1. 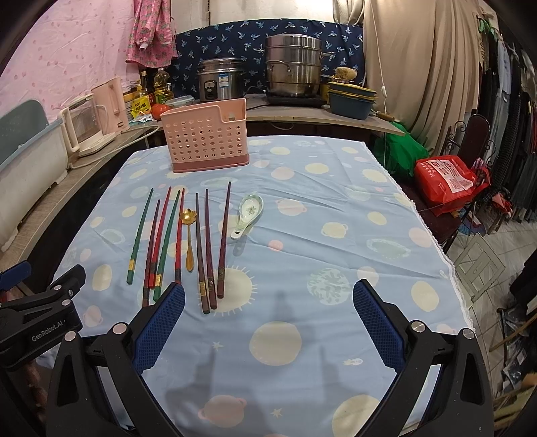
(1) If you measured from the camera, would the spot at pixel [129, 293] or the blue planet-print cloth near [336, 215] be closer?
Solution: The spot at pixel [129, 293]
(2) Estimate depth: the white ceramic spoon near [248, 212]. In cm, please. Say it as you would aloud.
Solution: Thirty-three centimetres
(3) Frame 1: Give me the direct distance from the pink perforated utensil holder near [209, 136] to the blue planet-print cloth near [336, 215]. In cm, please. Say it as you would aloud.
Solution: Thirty centimetres
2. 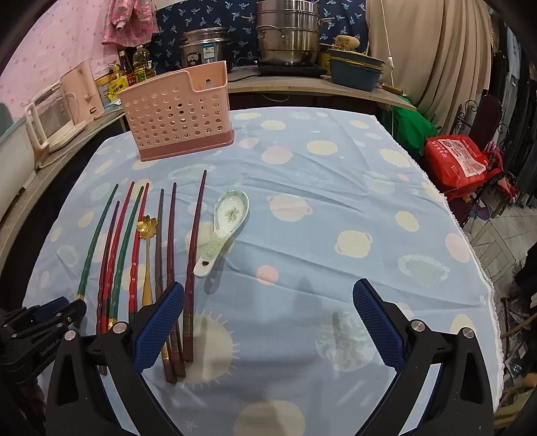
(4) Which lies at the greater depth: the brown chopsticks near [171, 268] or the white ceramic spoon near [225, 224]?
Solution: The white ceramic spoon
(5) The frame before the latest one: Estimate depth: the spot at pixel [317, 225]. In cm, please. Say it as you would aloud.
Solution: Thirty-one centimetres
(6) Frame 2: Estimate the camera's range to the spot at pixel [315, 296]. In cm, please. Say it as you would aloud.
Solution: Seventeen centimetres
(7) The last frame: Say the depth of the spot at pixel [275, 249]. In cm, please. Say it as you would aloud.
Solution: Twenty centimetres
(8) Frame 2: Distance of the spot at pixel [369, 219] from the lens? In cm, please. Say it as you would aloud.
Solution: Twenty-two centimetres
